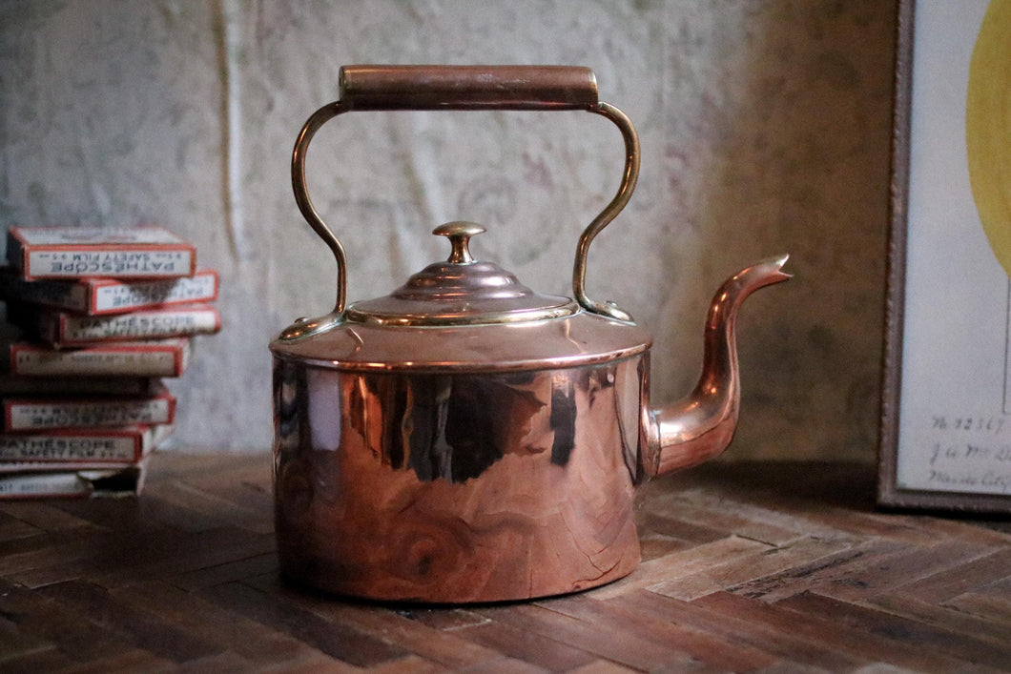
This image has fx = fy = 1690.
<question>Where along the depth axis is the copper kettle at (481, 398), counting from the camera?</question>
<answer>88.3 centimeters</answer>
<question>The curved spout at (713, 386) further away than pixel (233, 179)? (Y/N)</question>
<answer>N</answer>
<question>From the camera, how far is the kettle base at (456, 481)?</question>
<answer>88.5 centimeters</answer>
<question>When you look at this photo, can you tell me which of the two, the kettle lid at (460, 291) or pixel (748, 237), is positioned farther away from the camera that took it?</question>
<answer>pixel (748, 237)</answer>
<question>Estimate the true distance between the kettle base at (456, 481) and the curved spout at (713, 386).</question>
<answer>20.0 centimeters</answer>
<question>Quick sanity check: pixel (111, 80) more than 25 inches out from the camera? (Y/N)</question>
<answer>Y</answer>
